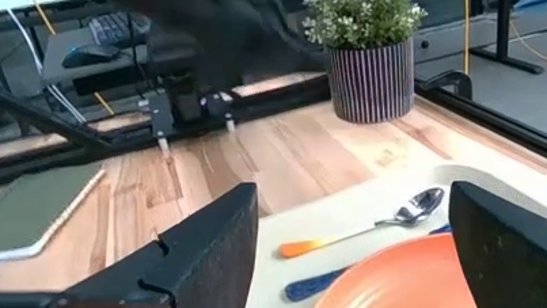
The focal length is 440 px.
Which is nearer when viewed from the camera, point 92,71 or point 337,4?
point 337,4

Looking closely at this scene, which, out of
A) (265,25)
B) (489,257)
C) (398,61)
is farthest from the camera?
(398,61)

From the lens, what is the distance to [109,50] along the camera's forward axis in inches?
45.38

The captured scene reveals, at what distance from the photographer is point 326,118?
74.8cm

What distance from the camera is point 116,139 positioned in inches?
30.52

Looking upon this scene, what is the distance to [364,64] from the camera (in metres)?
0.64

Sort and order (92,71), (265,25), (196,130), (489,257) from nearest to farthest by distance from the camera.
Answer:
(489,257) < (265,25) < (196,130) < (92,71)

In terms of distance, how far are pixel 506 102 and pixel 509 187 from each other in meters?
3.02

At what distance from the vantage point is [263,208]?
53.6 centimetres

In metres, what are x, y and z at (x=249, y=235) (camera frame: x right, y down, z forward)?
(-0.005, 0.017, 0.096)

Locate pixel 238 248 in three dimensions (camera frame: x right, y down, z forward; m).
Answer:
(-0.007, 0.018, 0.088)

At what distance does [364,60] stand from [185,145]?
327 millimetres

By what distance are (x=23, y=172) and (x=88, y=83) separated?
432mm

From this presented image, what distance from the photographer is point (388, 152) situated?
1.967ft

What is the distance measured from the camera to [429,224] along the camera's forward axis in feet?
1.47

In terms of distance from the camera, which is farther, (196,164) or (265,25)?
(196,164)

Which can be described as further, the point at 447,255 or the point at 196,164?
the point at 196,164

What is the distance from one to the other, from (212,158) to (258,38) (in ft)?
1.08

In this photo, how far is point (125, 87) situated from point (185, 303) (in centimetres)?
114.0

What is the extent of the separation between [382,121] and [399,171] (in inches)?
7.57

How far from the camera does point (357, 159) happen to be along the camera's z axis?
0.60 meters

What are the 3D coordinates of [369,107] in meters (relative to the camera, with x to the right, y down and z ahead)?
(0.151, -0.072, 0.675)

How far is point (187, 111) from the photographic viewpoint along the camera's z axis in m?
0.74
